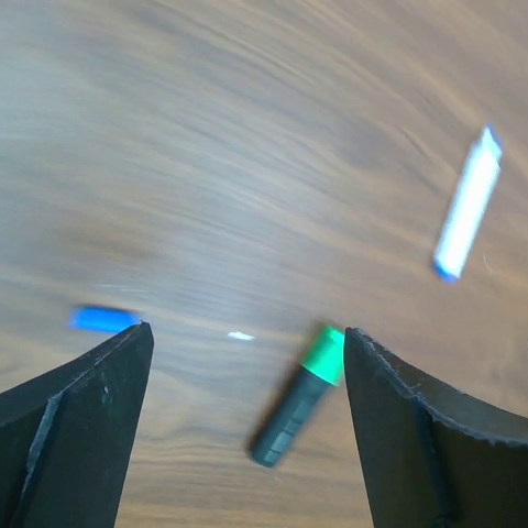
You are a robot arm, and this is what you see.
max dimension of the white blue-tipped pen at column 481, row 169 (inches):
4.5
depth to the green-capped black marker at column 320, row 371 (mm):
286
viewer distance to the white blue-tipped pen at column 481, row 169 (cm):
31.8
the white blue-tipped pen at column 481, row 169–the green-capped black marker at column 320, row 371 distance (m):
0.191
